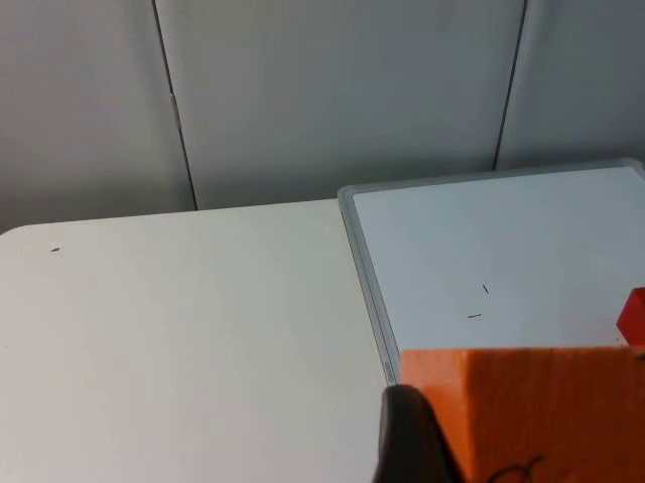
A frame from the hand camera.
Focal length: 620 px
**Question:** Say how far the spot at (x=618, y=59) is from the spot at (x=131, y=235).
A) 29.0 cm
B) 61.8 cm
**Answer:** B

**Question:** is the spot at (x=618, y=59) closer than 100 cm to the camera
A) No
B) Yes
**Answer:** B

**Question:** Tell me if the spot at (x=131, y=235) is farther away than the spot at (x=184, y=352).
A) No
B) Yes
**Answer:** B

**Question:** Tell me the distance from the viewpoint to the spot at (x=246, y=122).
A) 49.0 cm
B) 76.1 cm
C) 31.5 cm
**Answer:** B

**Question:** Depth reading at the spot at (x=517, y=386)?
A) 9.8 cm
B) 6.4 cm
**Answer:** A

